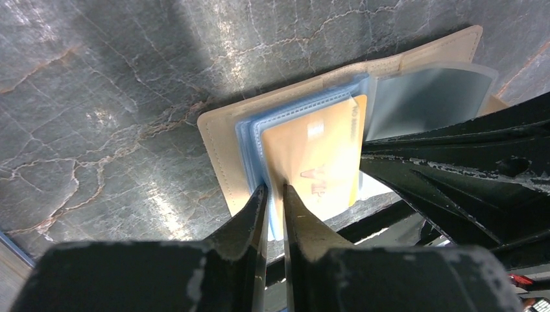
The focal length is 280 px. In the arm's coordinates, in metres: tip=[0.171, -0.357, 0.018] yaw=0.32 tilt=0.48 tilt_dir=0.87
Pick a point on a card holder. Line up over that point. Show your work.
Card holder: pixel (217, 149)
Where the gripper would land: (275, 191)
Offset right in the picture ≈ -0.025 m
Offset up in the picture ≈ 0.028 m
Picture right, in the arm's axes = (cos(yaw), sin(yaw)) = (cos(0.32), sin(0.32)) = (0.949, 0.315)
Picture up, in the arm's axes = (-sin(yaw), cos(yaw)) = (-0.315, 0.949)
Move = offset right · picture right + offset up · picture up = -0.025 · (0.949, 0.315) + 0.028 · (-0.315, 0.949) = (-0.033, 0.019) m
New position = tip + move = (0.171, -0.357) + (-0.033, 0.019) = (0.138, -0.338) m
Length of the move = √((-0.033)² + 0.019²) = 0.038 m
Already lined up (within 0.02 m)? 0.038 ≥ 0.02, so no
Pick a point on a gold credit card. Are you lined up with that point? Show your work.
Gold credit card: pixel (318, 156)
Where the gripper would land: (275, 191)
Offset right in the picture ≈ 0.023 m
Offset up in the picture ≈ 0.016 m
Picture right, in the arm's axes = (cos(yaw), sin(yaw)) = (cos(0.32), sin(0.32)) = (0.949, 0.315)
Picture up, in the arm's axes = (-sin(yaw), cos(yaw)) = (-0.315, 0.949)
Move = offset right · picture right + offset up · picture up = 0.023 · (0.949, 0.315) + 0.016 · (-0.315, 0.949) = (0.017, 0.022) m
New position = tip + move = (0.171, -0.357) + (0.017, 0.022) = (0.188, -0.335) m
Length of the move = √(0.017² + 0.022²) = 0.028 m
Lined up (within 0.02 m)? 0.028 ≥ 0.02, so no
